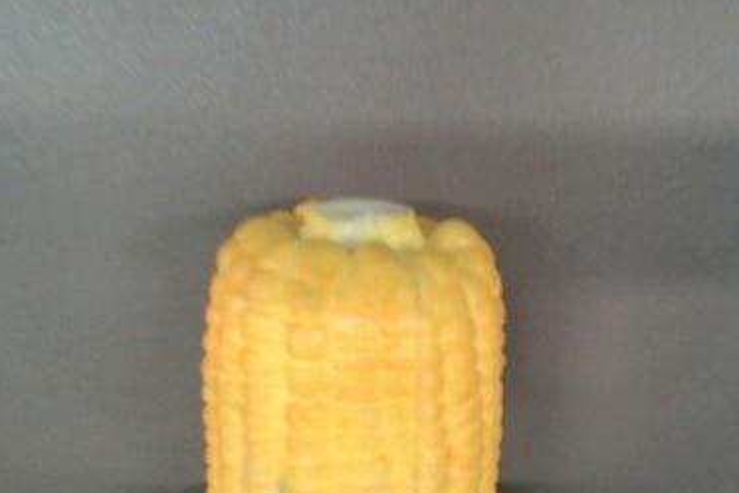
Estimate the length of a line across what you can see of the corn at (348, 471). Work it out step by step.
True size ≈ 4.8 cm
Opposite edges: (209, 471), (496, 471)
Apparent size = 496 - 209 = 287 px
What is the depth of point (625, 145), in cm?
15.1
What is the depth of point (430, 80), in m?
0.147
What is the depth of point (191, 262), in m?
0.154
